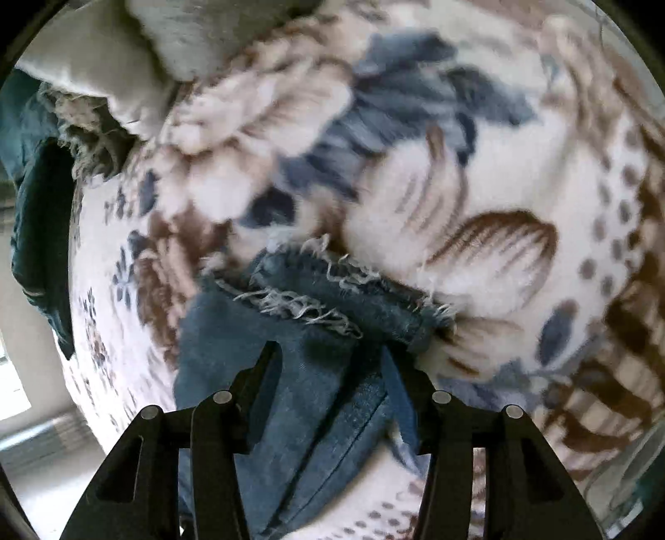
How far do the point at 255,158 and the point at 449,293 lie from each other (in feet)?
0.45

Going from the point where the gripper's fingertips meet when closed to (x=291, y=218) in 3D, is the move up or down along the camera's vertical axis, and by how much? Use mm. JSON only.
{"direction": "up", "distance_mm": 73}

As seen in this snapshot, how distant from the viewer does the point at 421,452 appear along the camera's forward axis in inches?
2.44

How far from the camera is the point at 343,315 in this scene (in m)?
0.13

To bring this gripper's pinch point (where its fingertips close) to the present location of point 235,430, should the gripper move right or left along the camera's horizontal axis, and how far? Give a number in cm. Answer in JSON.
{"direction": "left", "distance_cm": 3.0}

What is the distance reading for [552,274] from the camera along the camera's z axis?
9.0 cm

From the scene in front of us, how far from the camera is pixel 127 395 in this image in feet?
0.90

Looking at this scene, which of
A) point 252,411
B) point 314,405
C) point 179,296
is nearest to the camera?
point 252,411

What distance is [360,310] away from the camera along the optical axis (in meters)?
0.12

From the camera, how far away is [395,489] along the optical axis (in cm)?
12.9

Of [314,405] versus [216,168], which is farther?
[216,168]

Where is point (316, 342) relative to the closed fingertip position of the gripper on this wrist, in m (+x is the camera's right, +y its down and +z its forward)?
(-0.009, -0.007, 0.001)

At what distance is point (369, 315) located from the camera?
122mm

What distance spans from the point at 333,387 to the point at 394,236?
0.08 m

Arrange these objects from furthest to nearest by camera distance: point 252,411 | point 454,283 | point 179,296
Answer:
point 179,296
point 454,283
point 252,411

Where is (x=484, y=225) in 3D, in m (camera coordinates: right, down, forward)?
(0.071, -0.027, 0.102)

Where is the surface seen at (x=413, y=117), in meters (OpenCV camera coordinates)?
(0.042, -0.086, 0.108)

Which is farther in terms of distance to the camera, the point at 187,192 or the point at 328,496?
the point at 187,192

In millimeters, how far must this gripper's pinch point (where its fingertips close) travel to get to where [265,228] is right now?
81

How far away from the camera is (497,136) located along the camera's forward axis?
3.67 inches

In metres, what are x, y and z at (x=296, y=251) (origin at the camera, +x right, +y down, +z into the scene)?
(-0.019, -0.017, 0.134)

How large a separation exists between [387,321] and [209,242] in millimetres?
129

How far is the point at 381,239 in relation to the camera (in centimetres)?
12.1

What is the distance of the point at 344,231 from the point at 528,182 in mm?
99

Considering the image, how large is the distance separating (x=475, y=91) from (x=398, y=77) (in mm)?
44

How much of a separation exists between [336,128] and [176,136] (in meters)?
0.16
